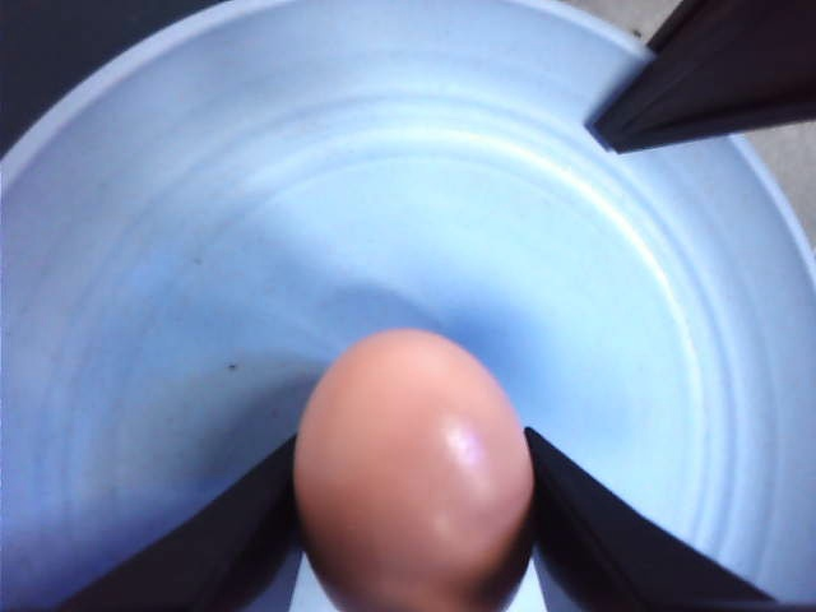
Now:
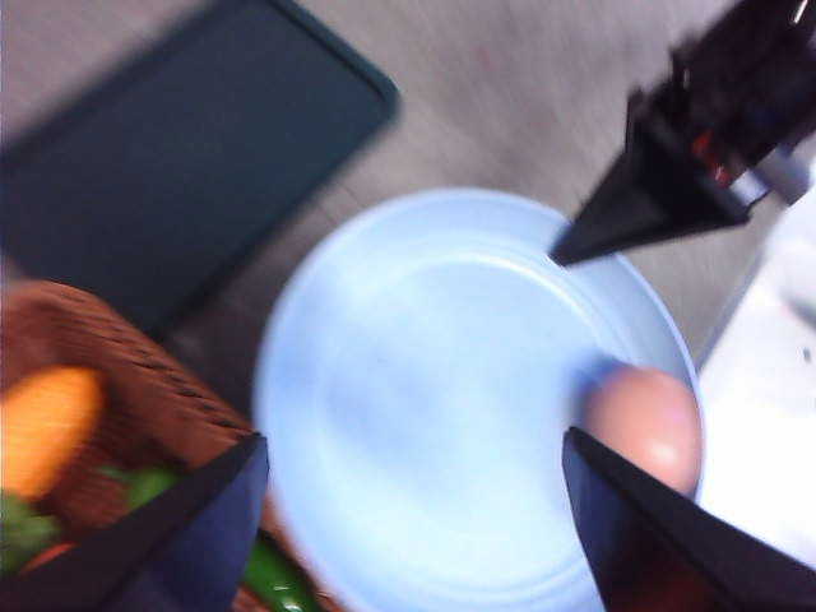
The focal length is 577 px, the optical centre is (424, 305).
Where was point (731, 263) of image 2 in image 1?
out of view
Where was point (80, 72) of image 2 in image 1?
out of view
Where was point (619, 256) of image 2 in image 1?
[733, 143]
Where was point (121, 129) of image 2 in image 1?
out of view
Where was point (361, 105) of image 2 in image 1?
out of view
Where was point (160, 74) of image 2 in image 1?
out of view
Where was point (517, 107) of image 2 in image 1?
out of view
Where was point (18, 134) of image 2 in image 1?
out of view
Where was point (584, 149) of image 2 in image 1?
out of view
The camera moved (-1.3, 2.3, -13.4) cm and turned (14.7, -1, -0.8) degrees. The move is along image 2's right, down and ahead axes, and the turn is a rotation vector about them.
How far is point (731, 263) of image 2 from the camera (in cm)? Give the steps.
Match in image 1: out of view, so can't triangulate
Depth ≈ 41.7 cm
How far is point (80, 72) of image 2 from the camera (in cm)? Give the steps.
Match in image 1: out of view, so can't triangulate
Depth ≈ 40.5 cm
